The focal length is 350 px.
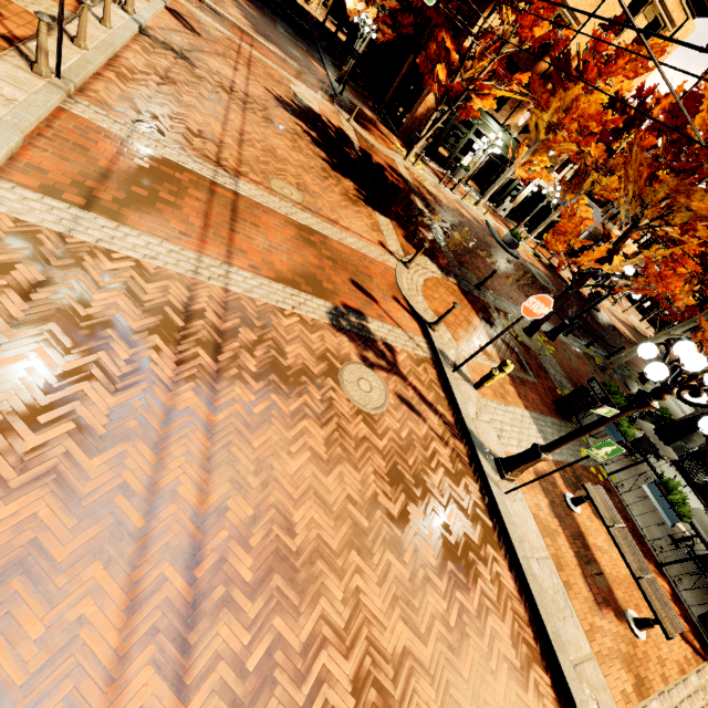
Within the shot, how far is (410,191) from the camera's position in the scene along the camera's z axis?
16.0 m

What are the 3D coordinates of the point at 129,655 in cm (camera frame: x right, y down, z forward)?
(-168, 226, 265)

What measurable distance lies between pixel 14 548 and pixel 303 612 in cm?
245

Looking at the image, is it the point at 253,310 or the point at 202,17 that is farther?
the point at 202,17

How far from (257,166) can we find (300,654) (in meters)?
9.47

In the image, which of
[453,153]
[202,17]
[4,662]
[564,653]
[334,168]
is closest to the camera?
[4,662]

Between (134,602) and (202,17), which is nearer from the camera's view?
(134,602)

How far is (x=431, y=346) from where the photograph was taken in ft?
26.7

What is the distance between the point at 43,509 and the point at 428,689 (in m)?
4.06

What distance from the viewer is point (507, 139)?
22922 mm

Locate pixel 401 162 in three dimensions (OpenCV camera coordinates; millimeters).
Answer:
(2455, -10022, 18484)

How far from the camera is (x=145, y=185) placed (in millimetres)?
5977

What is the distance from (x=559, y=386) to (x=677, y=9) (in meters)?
23.9

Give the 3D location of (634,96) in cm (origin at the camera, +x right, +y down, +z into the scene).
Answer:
(1604, -1471, 2025)

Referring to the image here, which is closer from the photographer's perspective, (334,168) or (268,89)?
(334,168)

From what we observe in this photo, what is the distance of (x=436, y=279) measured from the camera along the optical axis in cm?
1103

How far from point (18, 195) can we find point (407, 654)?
7.14m

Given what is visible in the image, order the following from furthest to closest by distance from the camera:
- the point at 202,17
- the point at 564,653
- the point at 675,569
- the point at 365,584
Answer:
the point at 202,17
the point at 675,569
the point at 564,653
the point at 365,584

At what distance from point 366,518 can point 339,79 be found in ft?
82.0

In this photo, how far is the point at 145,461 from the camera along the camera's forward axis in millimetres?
3484

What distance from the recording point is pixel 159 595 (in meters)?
2.95

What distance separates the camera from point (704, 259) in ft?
106

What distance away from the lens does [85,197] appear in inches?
200
